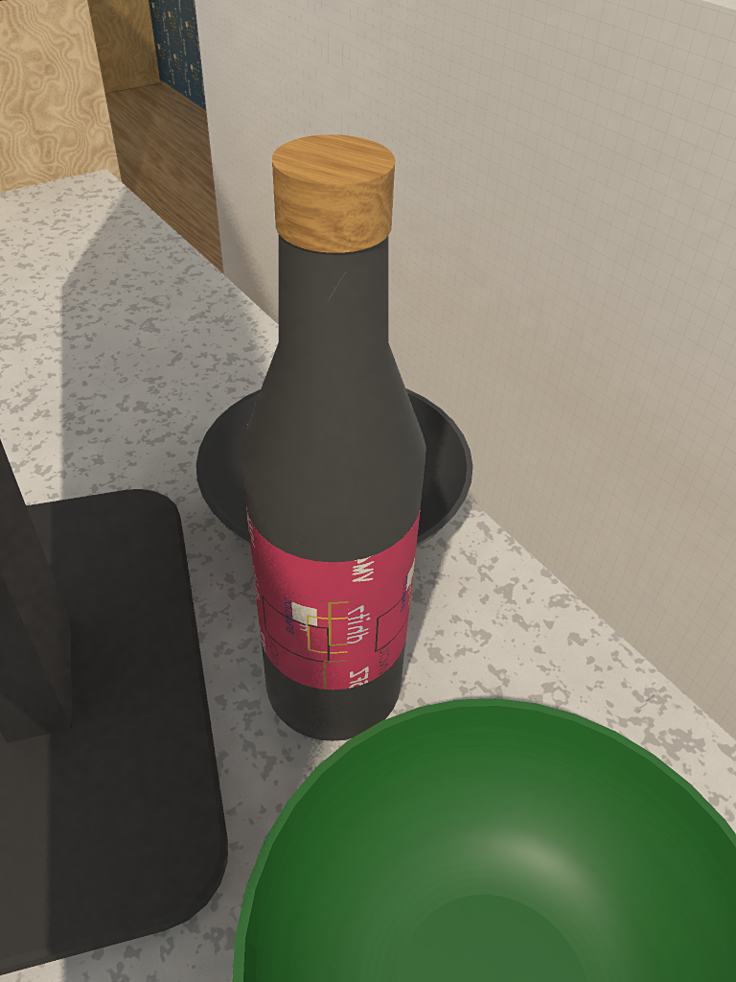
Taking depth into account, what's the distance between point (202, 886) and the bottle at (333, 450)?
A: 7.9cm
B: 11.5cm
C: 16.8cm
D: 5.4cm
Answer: C
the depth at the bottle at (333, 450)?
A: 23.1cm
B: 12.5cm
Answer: A
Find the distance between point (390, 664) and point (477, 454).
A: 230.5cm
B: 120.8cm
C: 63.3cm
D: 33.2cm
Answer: D
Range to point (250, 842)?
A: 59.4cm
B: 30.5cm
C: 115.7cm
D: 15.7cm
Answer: B
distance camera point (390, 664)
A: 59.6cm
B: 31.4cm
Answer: B
